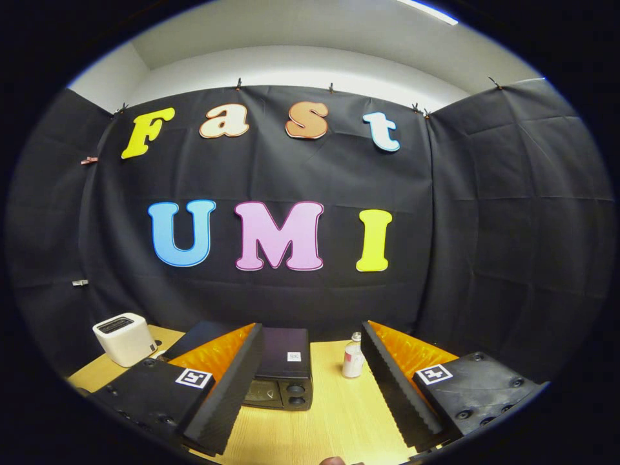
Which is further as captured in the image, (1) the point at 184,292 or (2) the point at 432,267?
(2) the point at 432,267

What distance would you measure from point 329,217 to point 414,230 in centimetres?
46.2

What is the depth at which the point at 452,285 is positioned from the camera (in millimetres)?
892

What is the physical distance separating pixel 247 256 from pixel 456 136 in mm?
1390

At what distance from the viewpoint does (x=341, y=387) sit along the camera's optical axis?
1.457ft

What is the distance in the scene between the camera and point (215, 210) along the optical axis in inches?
34.02

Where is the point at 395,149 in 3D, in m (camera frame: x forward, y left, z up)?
(1.018, -0.469, 0.529)

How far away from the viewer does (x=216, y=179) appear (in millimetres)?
868

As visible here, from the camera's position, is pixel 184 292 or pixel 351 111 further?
pixel 351 111

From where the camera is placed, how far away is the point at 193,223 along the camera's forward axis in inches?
33.34

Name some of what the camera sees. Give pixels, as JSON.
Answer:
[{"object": "bench", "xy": [336, 420]}]

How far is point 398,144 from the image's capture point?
1.02 m

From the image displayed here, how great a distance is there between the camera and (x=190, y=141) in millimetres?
844

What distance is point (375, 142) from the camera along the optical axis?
1.00 metres

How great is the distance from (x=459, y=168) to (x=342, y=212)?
29.79 inches

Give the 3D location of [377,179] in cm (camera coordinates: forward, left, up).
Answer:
(98.4, -33.3, 30.5)

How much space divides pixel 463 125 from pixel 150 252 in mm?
1902
